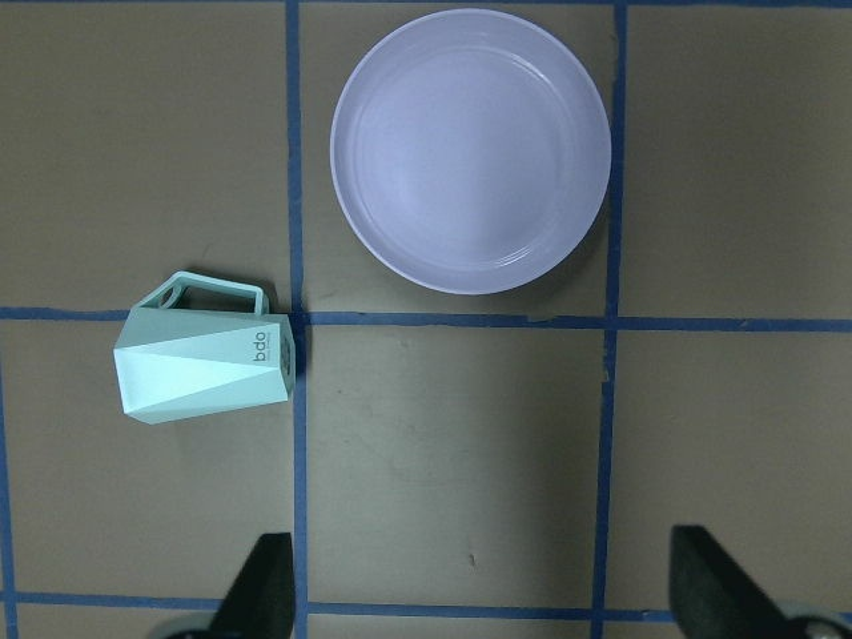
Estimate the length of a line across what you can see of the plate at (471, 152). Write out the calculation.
Actual size ≈ 19.9 cm
Edge pixels: (330, 151), (610, 151)
Apparent size = 610 − 330 = 280 px
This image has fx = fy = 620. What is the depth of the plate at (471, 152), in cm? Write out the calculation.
Distance from the camera = focal length × actual size ÷ apparent size = 620 × 19.9 ÷ 280 = 44.1 cm
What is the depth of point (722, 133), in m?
0.460
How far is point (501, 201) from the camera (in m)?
0.462
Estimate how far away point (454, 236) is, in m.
0.465
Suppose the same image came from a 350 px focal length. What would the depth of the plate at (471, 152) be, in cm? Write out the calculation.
Distance from the camera = focal length × actual size ÷ apparent size = 350 × 19.9 ÷ 280 = 24.9 cm
